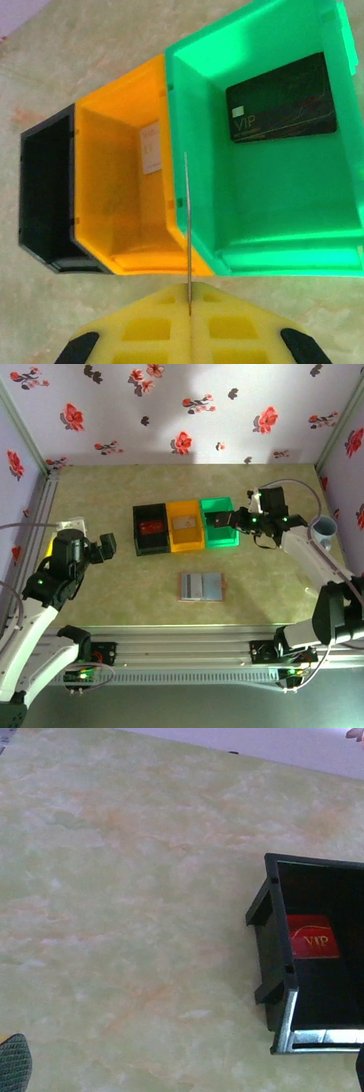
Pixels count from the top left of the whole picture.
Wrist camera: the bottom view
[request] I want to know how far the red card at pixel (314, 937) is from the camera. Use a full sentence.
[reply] The camera is separated from the red card at pixel (314, 937) by 380 mm.
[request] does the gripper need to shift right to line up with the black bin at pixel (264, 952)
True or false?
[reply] True
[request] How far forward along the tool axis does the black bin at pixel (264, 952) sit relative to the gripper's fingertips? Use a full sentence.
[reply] Looking down the gripper's axis, the fingertips are behind the black bin at pixel (264, 952) by 217 mm.
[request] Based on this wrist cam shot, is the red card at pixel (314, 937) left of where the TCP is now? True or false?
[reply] False
